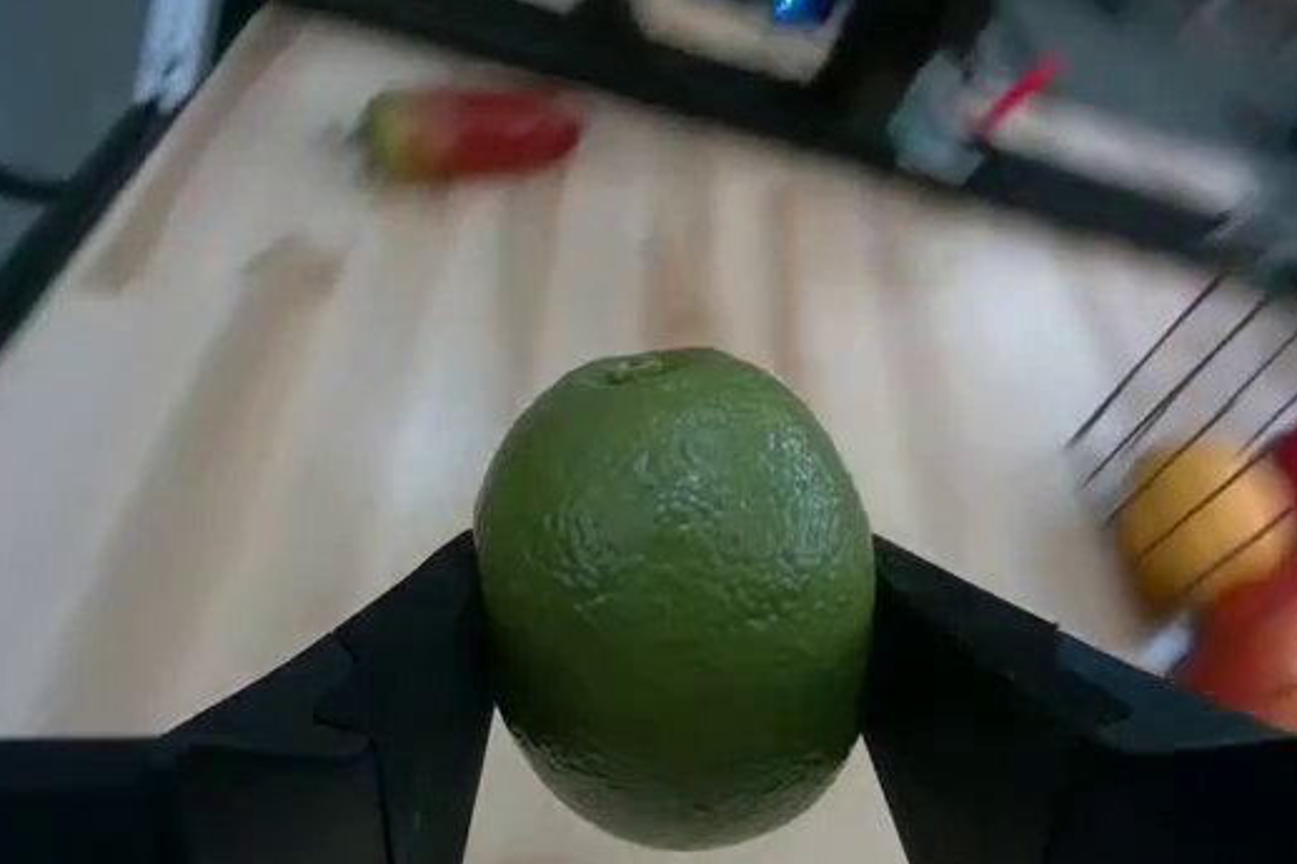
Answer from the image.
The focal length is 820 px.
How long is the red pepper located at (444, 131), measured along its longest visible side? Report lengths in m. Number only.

0.116

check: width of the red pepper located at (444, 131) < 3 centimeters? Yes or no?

no

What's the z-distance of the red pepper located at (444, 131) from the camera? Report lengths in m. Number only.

0.387

